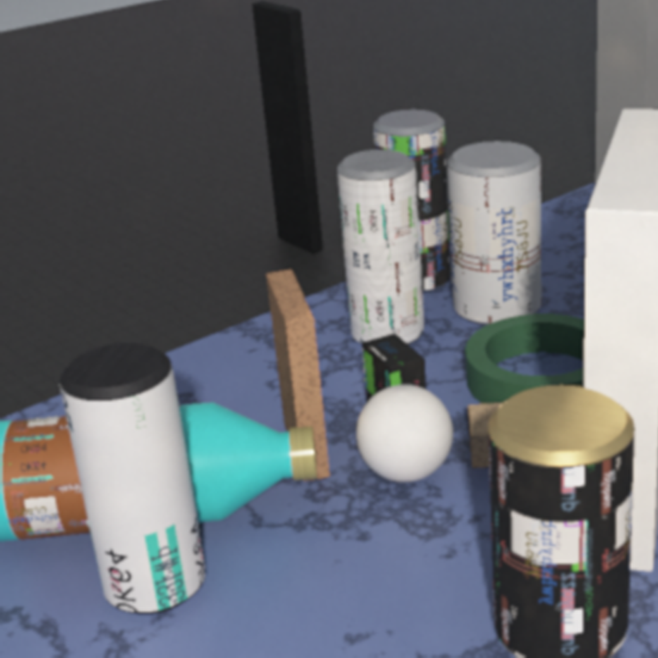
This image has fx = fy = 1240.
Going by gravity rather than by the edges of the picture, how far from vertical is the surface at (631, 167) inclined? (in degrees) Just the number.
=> 90
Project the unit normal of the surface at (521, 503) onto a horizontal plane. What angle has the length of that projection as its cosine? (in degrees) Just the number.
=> 0
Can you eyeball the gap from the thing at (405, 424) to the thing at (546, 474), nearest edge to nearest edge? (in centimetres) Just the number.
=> 10.2
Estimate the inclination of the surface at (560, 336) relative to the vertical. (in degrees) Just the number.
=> 0
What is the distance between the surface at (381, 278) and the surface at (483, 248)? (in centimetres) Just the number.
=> 7.8
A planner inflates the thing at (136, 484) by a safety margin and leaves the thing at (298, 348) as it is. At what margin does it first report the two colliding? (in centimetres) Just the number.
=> 8.9
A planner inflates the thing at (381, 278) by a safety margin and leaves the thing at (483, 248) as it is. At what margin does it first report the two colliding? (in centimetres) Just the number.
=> 2.9
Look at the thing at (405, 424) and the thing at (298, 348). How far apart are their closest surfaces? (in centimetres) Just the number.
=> 1.8
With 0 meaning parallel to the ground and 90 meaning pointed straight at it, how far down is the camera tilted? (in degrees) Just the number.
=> 27
